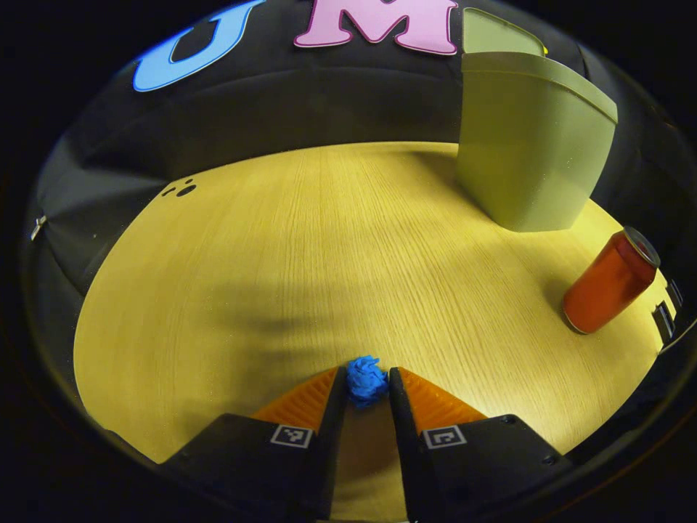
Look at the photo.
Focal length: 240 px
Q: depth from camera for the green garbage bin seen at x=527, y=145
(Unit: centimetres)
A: 16.3 centimeters
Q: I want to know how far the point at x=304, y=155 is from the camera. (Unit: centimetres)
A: 46.1 centimeters
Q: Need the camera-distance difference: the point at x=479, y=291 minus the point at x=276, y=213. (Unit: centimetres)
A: -10.7 centimeters
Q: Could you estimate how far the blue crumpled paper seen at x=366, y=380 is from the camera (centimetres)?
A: 11.4 centimeters
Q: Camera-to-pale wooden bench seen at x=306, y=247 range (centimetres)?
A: 24.2 centimeters
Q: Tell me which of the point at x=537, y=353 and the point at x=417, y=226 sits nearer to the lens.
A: the point at x=537, y=353
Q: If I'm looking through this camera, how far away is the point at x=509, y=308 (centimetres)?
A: 17.0 centimeters
